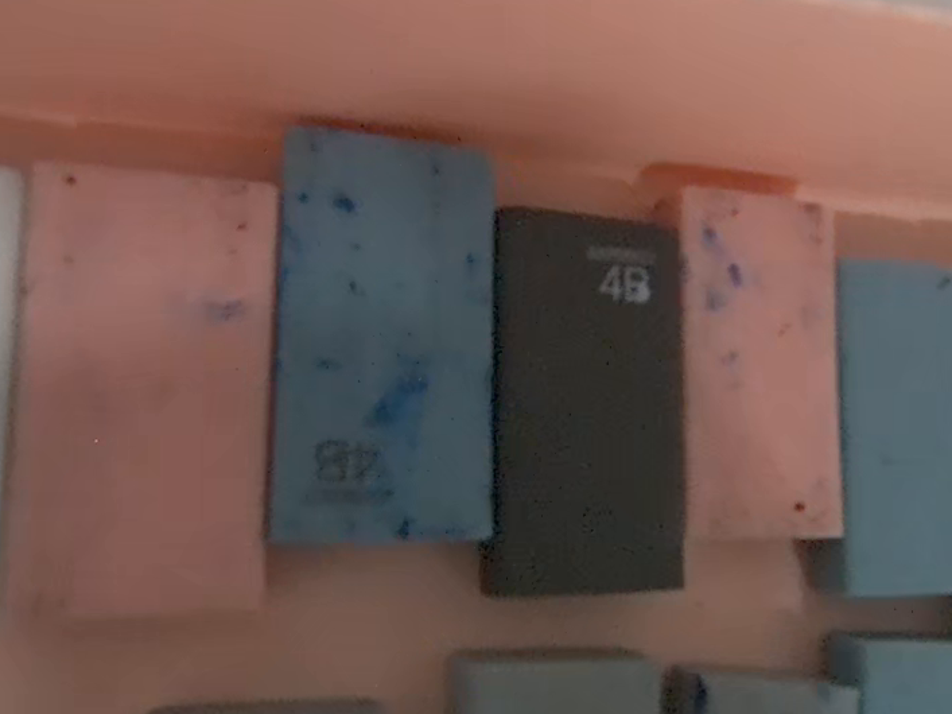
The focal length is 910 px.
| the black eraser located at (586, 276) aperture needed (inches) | 1.0 |
